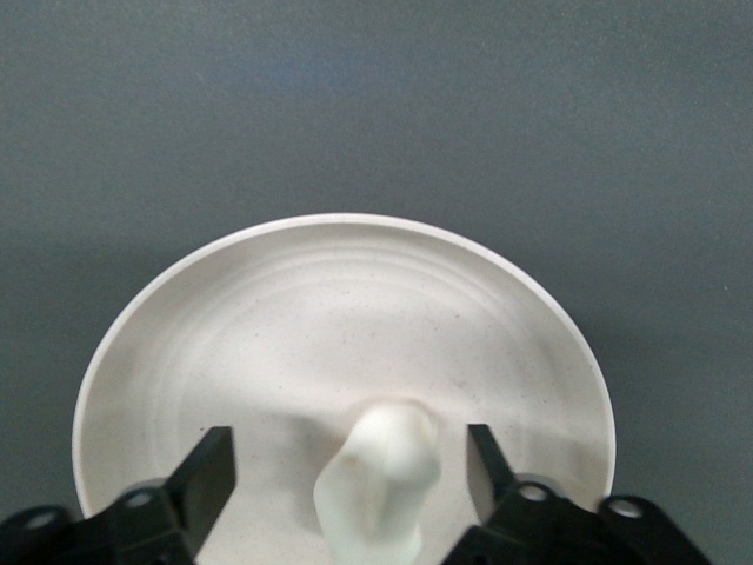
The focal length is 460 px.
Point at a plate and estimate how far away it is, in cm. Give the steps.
Pixel: (297, 323)
Edges: (81, 389), (605, 389)
Span in the image = 605 - 81 = 524 px
True span ≈ 18.3 cm
Depth = focal length · true span / span in the image = 460 · 18.3 / 524 = 16.1 cm
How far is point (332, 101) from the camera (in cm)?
15.8
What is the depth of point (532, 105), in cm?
15.8
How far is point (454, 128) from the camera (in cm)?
16.0
